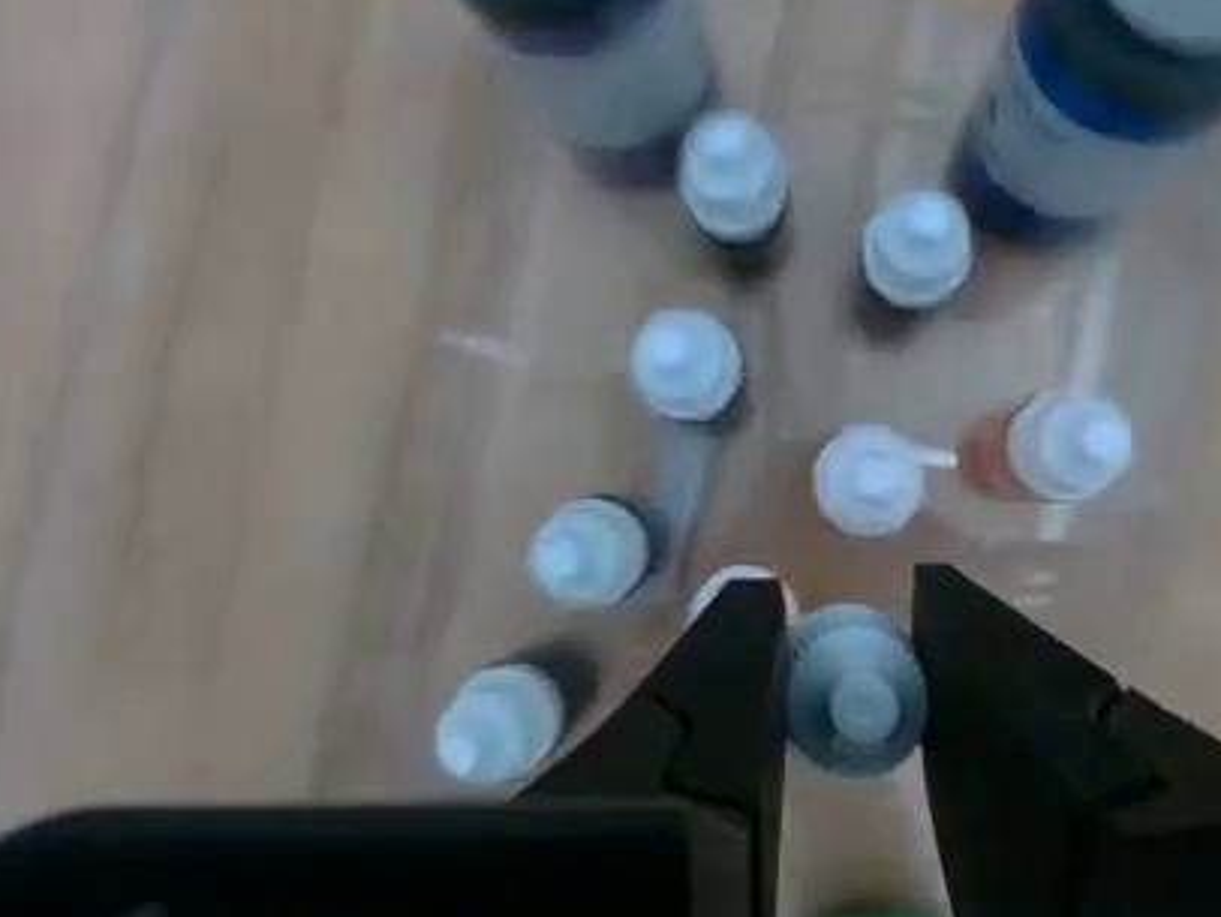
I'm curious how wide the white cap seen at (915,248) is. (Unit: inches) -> 0.6 inches
